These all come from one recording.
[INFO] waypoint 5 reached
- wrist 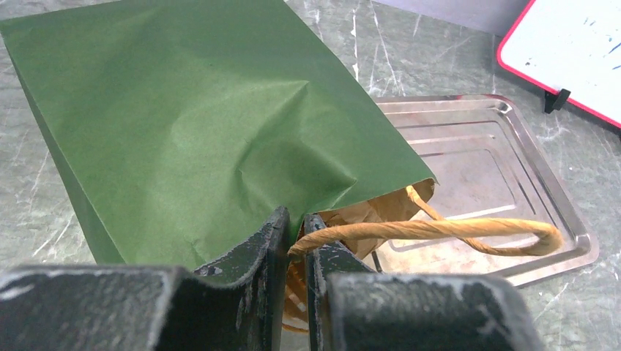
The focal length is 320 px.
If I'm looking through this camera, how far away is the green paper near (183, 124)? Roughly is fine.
8 inches.
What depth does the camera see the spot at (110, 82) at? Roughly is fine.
8 inches.
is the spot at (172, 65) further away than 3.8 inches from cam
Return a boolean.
True
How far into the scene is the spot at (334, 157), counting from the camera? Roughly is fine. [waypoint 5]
7 inches.
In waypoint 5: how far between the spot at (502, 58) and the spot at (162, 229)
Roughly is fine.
21 inches.
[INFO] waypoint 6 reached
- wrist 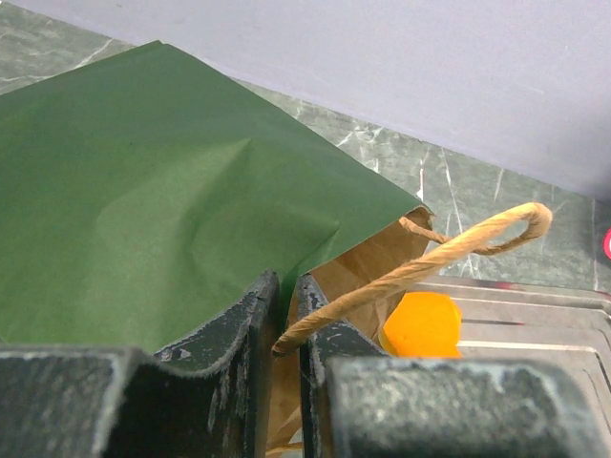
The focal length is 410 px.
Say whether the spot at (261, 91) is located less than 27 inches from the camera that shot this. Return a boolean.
True
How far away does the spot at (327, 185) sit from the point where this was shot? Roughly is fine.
8 inches.
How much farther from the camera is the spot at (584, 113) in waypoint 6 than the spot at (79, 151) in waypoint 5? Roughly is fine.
12 inches.
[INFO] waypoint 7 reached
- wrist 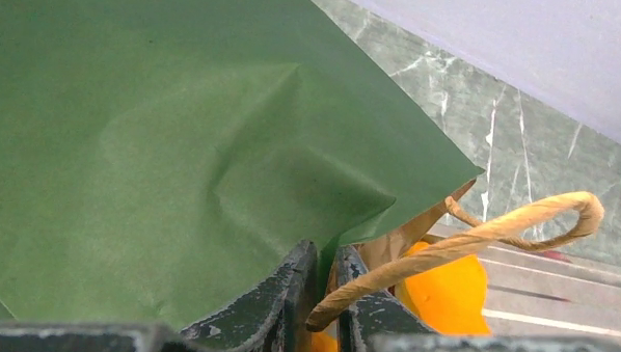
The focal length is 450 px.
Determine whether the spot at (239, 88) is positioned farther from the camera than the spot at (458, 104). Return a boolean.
False
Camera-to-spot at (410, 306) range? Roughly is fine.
12 inches.
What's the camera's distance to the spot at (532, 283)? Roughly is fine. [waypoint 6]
18 inches.
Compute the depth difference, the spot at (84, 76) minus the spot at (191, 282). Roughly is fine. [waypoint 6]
3 inches.
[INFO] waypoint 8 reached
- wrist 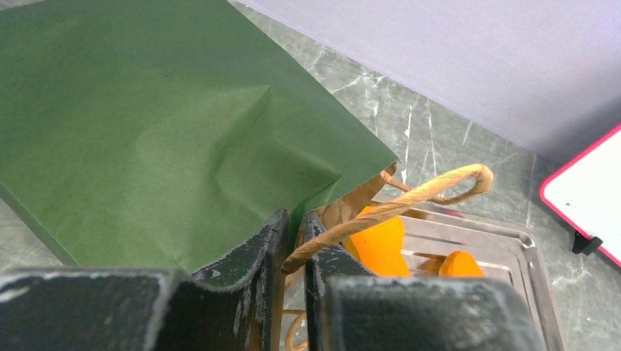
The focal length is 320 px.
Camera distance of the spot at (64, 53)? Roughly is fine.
8 inches.
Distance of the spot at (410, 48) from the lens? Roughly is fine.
19 inches.
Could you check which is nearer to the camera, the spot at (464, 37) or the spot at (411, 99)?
The spot at (464, 37).
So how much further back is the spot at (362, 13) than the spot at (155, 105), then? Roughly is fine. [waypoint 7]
11 inches.
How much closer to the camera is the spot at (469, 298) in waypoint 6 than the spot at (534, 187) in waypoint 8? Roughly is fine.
5 inches.
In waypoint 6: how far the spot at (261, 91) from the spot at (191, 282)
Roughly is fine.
14 inches.
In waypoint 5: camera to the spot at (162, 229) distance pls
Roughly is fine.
7 inches.
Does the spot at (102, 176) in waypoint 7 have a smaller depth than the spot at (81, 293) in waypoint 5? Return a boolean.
False
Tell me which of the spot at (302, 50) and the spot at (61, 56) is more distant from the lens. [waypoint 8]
The spot at (302, 50).
